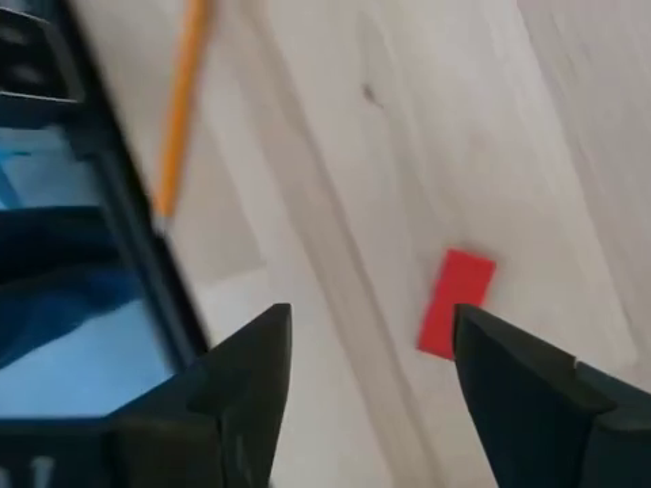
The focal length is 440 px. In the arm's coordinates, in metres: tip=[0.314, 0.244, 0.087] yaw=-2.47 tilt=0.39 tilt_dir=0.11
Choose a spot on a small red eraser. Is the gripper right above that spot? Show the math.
Small red eraser: pixel (465, 275)
Where the gripper would land: (429, 256)
Gap right in the image: about 0.016 m
Gap up in the image: about -0.007 m
Image right, in the arm's axes = (cos(yaw), sin(yaw)) = (cos(-2.47), sin(-2.47)) = (-0.783, -0.622)
Image up, in the arm's axes = (-sin(yaw), cos(yaw)) = (0.622, -0.783)
Move = gap right * image right + gap up * image up = 0.016 * (-0.783, -0.622) + (-0.007) * (0.622, -0.783) = (-0.017, -0.004) m
Goal = tip + move = (0.314, 0.244) + (-0.017, -0.004) = (0.297, 0.240) m
Length of the move = sqrt((-0.017)^2 + (-0.004)^2) = 0.017 m
Lined up (within 0.02 m)? 0.017 < 0.02, so yes
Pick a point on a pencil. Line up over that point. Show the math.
Pencil: pixel (191, 49)
Where the gripper would land: (429, 256)
Gap right in the image: about -0.111 m
Gap up in the image: about 0.092 m
Image right, in the arm's axes = (cos(yaw), sin(yaw)) = (cos(-2.47), sin(-2.47)) = (-0.783, -0.622)
Image up, in the arm's axes = (-sin(yaw), cos(yaw)) = (0.622, -0.783)
Move = gap right * image right + gap up * image up = -0.111 * (-0.783, -0.622) + 0.092 * (0.622, -0.783) = (0.144, -0.003) m
Goal = tip + move = (0.314, 0.244) + (0.144, -0.003) = (0.458, 0.241) m
Length of the move = sqrt(0.144^2 + (-0.003)^2) = 0.144 m
Lined up before the move (within 0.02 m)? 0.144 >= 0.02, so no
